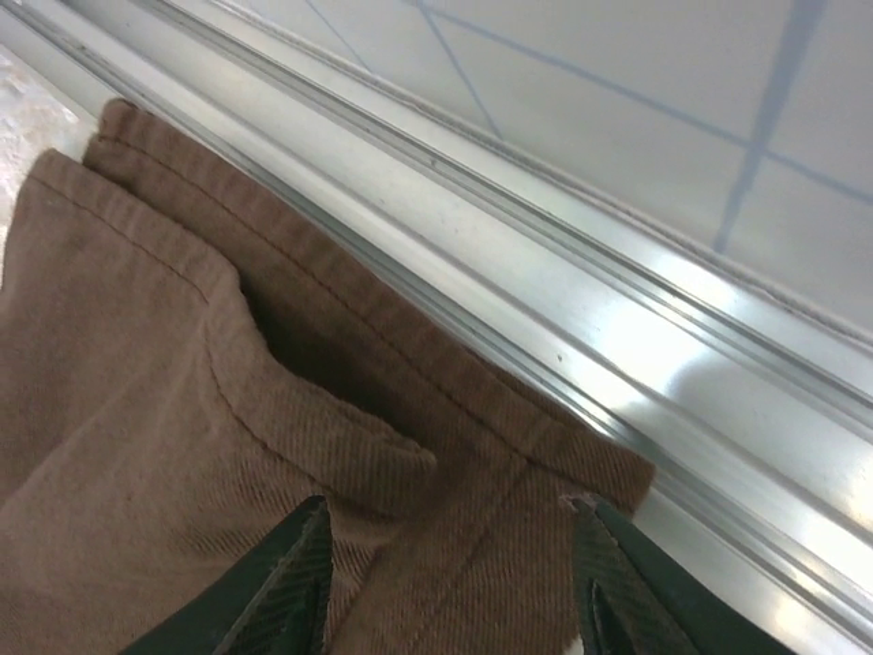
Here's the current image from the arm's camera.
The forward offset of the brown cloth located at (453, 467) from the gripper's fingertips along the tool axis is 3.0cm.
